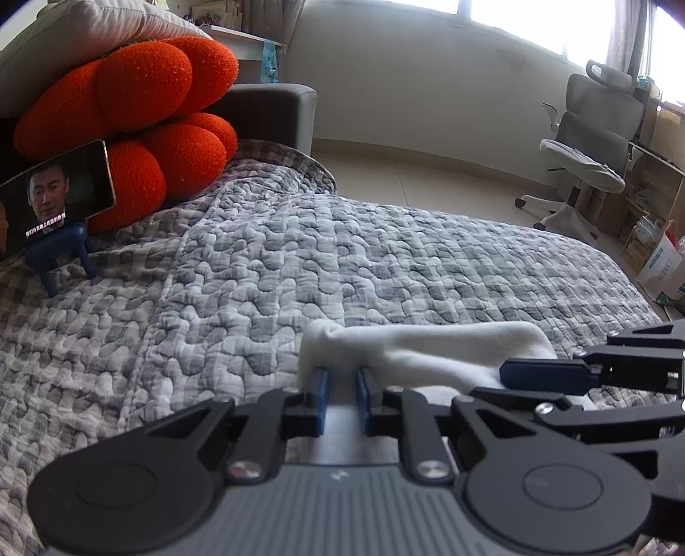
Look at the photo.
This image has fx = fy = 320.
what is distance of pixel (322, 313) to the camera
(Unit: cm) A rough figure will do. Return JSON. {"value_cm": 23}
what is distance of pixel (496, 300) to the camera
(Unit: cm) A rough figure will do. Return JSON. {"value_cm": 27}
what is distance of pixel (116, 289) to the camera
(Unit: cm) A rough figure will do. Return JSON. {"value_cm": 25}
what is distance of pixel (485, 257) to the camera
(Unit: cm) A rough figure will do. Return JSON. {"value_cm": 32}
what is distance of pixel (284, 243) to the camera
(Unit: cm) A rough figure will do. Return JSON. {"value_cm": 28}
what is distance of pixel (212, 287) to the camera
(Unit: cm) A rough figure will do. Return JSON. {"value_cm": 24}
